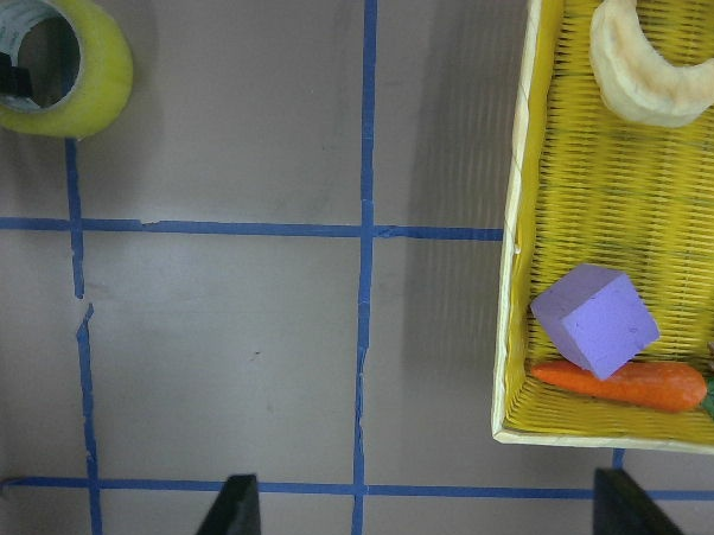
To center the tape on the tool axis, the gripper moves nine inches left and seven inches up.
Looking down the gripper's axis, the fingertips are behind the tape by eleven inches.
